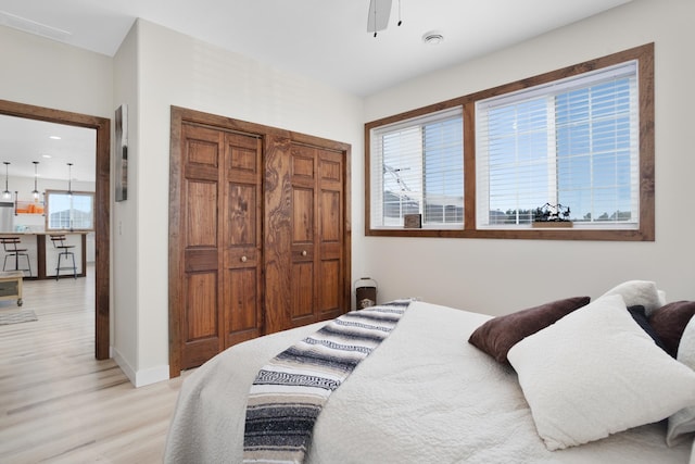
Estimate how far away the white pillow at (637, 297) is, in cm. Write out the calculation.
Edges: (600, 296), (666, 303)
Real size ≈ 23.7 cm
Size in pixels = sqrt((666 - 600)^2 + (303 - 296)^2) = 66 px
Focal length ≈ 370 px
Distance from the camera = focal length * real size / size in pixels = 370 * 23.7 / 66 = 132.9 cm
